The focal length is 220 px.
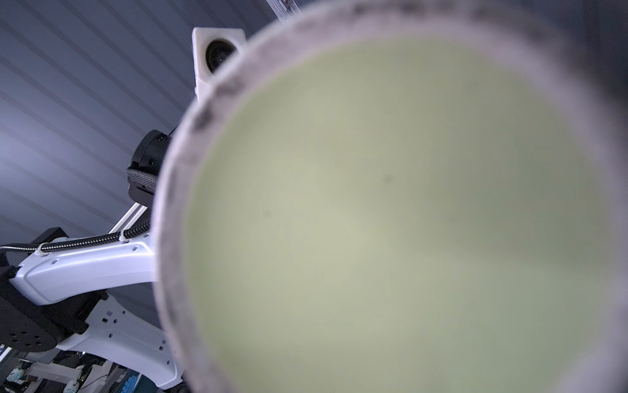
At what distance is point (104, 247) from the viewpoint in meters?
0.27

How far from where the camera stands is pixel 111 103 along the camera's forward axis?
0.54 meters

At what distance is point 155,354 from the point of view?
38.0 cm

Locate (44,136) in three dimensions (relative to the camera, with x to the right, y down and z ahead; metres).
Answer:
(-0.596, -0.119, 0.506)

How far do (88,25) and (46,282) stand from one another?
1.762 ft

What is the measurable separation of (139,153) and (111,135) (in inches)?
19.48

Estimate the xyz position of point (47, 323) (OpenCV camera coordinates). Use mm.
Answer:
(-330, 160, 284)

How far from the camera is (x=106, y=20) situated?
1.652ft

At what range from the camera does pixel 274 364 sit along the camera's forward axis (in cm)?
6.5

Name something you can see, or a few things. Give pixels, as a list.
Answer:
- mug (391, 221)

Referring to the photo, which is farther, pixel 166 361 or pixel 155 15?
pixel 155 15

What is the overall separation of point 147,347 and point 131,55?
1.972 ft

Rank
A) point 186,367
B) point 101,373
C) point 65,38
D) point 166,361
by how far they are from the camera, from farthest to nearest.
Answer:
point 101,373 → point 65,38 → point 166,361 → point 186,367

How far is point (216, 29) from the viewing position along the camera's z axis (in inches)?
5.26

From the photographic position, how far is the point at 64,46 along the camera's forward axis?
48.6 cm

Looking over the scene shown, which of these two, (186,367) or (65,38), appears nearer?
(186,367)

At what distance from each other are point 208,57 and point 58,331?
0.40 m

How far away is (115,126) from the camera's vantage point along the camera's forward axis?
0.55m
